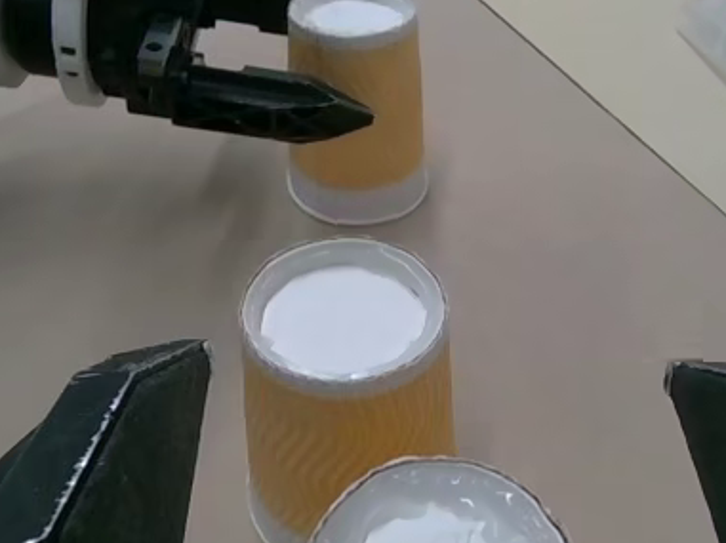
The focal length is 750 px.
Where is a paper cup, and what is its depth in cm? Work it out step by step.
Pixel: (345, 317)
Opposite edges: (244, 407), (449, 395)
Size in pixels = sqrt((449 - 244)^2 + (407 - 395)^2) = 205 px
Actual size ≈ 5.5 cm
Distance = focal length * actual size / size in pixels = 750 * 5.5 / 205 = 20.1 cm
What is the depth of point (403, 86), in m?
0.314
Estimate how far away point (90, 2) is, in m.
0.275
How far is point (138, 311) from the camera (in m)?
0.312
